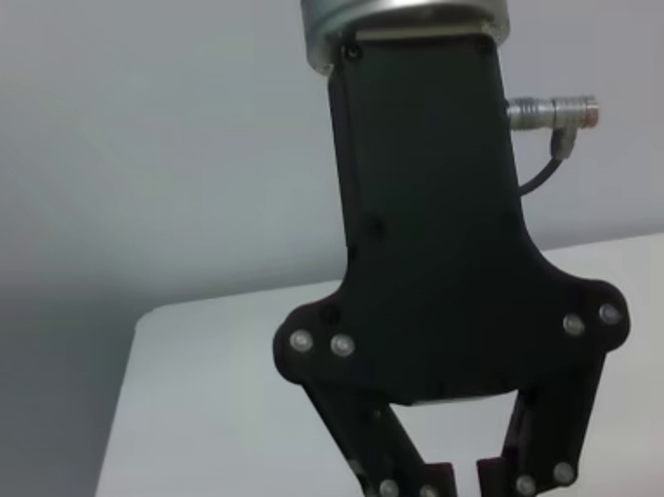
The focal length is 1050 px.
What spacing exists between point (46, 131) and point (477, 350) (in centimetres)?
58.5

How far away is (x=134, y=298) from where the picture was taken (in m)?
0.85

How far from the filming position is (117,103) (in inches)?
31.28

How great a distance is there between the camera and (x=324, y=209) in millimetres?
850

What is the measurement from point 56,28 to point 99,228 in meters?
0.16

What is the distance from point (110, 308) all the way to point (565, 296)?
62.0cm

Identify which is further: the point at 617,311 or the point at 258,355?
the point at 258,355

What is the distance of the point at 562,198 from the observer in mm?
868

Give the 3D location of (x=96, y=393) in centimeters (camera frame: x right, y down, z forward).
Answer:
(-19.9, 12.3, 88.4)

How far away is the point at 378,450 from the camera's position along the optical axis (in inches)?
11.51

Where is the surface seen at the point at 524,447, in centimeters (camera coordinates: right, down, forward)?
(5.4, 5.6, 30.1)

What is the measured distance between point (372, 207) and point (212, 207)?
56.2 centimetres

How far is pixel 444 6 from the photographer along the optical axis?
0.28 m

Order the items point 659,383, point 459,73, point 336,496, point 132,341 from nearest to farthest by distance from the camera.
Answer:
1. point 459,73
2. point 336,496
3. point 659,383
4. point 132,341

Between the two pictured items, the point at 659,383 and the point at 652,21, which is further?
the point at 652,21

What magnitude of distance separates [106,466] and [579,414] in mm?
403

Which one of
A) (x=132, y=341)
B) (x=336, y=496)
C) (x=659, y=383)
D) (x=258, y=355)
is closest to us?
(x=336, y=496)

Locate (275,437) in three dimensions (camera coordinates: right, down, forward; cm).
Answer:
(-3.4, 11.5, 64.2)

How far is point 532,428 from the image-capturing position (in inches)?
11.78

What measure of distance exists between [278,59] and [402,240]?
539 mm

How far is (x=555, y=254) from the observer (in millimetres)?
847

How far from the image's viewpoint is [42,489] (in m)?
0.92

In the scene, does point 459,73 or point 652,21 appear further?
point 652,21
